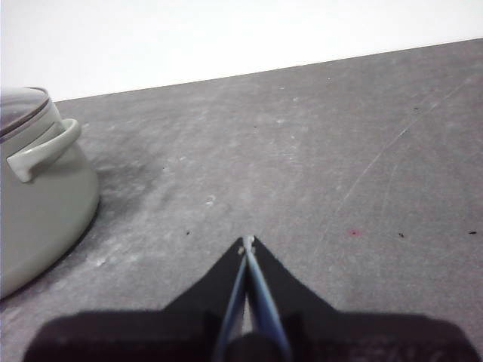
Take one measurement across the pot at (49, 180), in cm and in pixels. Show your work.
True span ≈ 16.5 cm
Opposite edges: (49, 96), (49, 265)
Span in pixels = 265 − 96 = 169 px
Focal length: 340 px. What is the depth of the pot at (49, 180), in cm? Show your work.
Depth = focal length × true span ÷ span in pixels = 340 × 16.5 ÷ 169 = 33.2 cm
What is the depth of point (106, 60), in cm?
82.2
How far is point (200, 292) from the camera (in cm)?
8.6
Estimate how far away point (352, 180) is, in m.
0.357
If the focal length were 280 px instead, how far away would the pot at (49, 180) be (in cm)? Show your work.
Depth = focal length × true span ÷ span in pixels = 280 × 16.5 ÷ 169 = 27.3 cm
